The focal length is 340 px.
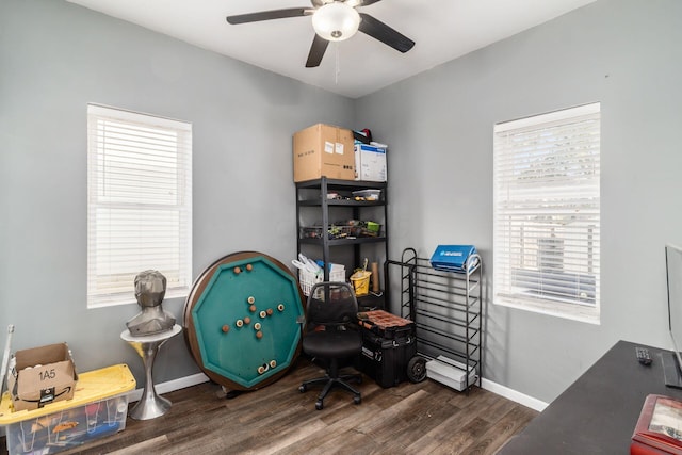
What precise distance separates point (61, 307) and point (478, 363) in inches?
122

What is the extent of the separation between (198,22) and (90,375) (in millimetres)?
2573

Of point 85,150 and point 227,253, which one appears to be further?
point 227,253

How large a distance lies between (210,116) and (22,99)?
1174mm

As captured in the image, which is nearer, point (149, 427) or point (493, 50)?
point (149, 427)

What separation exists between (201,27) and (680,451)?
321cm

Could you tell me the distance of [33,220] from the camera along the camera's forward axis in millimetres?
2184

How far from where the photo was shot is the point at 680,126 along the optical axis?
1921mm

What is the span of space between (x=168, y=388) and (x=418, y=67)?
3481 millimetres

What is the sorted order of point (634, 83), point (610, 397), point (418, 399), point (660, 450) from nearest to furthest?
point (660, 450) < point (610, 397) < point (634, 83) < point (418, 399)

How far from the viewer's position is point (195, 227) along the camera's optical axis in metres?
2.83

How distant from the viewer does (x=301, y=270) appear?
3336 mm

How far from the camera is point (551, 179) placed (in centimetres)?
247

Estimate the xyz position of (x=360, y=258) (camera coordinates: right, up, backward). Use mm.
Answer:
(221, -346, -3848)

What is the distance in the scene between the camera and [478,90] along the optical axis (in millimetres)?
2830

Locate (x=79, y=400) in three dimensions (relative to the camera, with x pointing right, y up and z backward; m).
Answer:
(-1.55, -1.02, -2.03)

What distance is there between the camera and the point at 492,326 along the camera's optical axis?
2768 millimetres

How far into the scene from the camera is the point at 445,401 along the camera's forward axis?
2.61 meters

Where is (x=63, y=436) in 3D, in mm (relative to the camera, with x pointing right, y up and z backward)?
(-1649, -1241, -2039)

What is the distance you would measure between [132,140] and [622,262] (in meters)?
3.46

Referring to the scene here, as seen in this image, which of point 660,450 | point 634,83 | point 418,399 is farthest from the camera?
point 418,399

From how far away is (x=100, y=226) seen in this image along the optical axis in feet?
8.05
